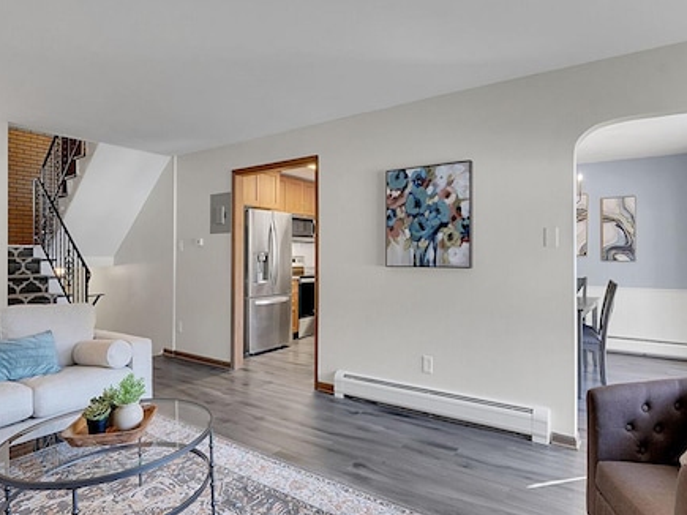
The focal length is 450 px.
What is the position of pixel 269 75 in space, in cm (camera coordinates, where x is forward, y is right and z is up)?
(309, -51, 127)

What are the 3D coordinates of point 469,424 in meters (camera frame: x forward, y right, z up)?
(3.34, 0.94, -1.23)

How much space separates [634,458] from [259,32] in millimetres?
2763

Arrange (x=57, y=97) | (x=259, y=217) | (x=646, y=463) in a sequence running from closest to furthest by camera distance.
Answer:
1. (x=646, y=463)
2. (x=57, y=97)
3. (x=259, y=217)

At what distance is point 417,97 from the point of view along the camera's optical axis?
3514 mm

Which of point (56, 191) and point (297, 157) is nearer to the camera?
point (297, 157)

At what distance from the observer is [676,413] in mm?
1853

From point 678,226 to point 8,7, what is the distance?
663cm

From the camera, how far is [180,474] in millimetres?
2625

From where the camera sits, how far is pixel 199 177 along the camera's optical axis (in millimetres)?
5404

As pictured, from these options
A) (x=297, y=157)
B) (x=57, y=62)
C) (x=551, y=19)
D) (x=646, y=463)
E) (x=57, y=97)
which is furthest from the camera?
(x=297, y=157)

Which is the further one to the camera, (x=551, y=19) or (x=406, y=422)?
(x=406, y=422)

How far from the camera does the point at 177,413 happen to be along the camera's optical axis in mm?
2509

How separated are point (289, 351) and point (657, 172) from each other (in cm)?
518

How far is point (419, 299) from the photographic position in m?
3.64

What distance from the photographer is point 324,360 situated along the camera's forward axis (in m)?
4.22

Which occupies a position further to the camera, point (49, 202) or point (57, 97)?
point (49, 202)

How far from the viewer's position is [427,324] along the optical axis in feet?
11.8

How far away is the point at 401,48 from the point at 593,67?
128 centimetres

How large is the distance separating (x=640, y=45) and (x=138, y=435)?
346cm

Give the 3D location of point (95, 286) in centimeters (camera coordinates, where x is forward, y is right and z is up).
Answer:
(650, -347, -40)

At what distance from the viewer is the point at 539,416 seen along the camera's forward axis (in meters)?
3.02

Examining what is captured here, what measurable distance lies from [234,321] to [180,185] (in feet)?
6.18
